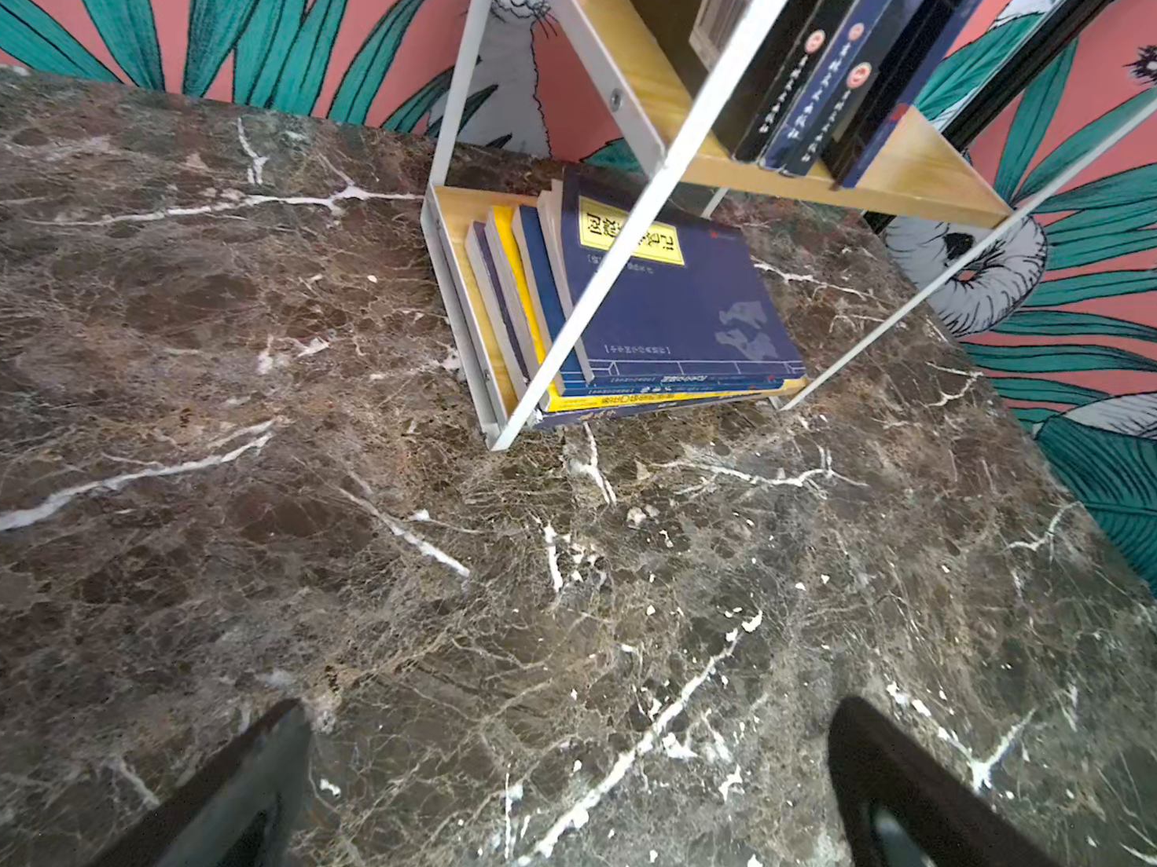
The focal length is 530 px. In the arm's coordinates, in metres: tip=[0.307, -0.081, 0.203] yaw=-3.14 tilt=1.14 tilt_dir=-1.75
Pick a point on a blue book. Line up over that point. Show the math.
Blue book: pixel (824, 88)
Spot straight below the gripper: (403, 803)
Offset right in the image: about 0.082 m
Offset up in the image: about 0.188 m
Image right, in the arm's axes = (cos(yaw), sin(yaw)) = (cos(-3.14), sin(-3.14)) = (-1.000, -0.002)
Image up, in the arm's axes = (-sin(yaw), cos(yaw)) = (0.002, -1.000)
Move = offset right * image right + offset up * image up = 0.082 * (-1.000, -0.002) + 0.188 * (0.002, -1.000) = (-0.082, -0.188) m
New position = tip + move = (0.307, -0.081) + (-0.082, -0.188) = (0.225, -0.269) m
Distance to move = sqrt((-0.082)^2 + (-0.188)^2) = 0.205 m
Lined up to begin with (within 0.02 m)? 0.205 >= 0.02, so no
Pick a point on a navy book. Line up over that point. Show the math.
Navy book: pixel (687, 323)
Spot straight below the gripper: (403, 803)
Offset right in the image: about 0.133 m
Offset up in the image: about 0.248 m
Image right, in the arm's axes = (cos(yaw), sin(yaw)) = (cos(-3.14), sin(-3.14)) = (-1.000, -0.002)
Image up, in the arm's axes = (-sin(yaw), cos(yaw)) = (0.002, -1.000)
Move = offset right * image right + offset up * image up = 0.133 * (-1.000, -0.002) + 0.248 * (0.002, -1.000) = (-0.133, -0.248) m
New position = tip + move = (0.307, -0.081) + (-0.133, -0.248) = (0.174, -0.329) m
Distance to move = sqrt((-0.133)^2 + (-0.248)^2) = 0.281 m
Lined up to begin with (within 0.02 m)? 0.281 >= 0.02, so no
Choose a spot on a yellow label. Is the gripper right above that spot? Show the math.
Yellow label: pixel (604, 218)
Spot straight below the gripper: (403, 803)
Offset right in the image: about 0.064 m
Offset up in the image: about 0.294 m
Image right, in the arm's axes = (cos(yaw), sin(yaw)) = (cos(-3.14), sin(-3.14)) = (-1.000, -0.002)
Image up, in the arm's axes = (-sin(yaw), cos(yaw)) = (0.002, -1.000)
Move = offset right * image right + offset up * image up = 0.064 * (-1.000, -0.002) + 0.294 * (0.002, -1.000) = (-0.063, -0.294) m
New position = tip + move = (0.307, -0.081) + (-0.063, -0.294) = (0.244, -0.375) m
Distance to move = sqrt((-0.063)^2 + (-0.294)^2) = 0.301 m
Lined up (within 0.02 m)? 0.301 >= 0.02, so no
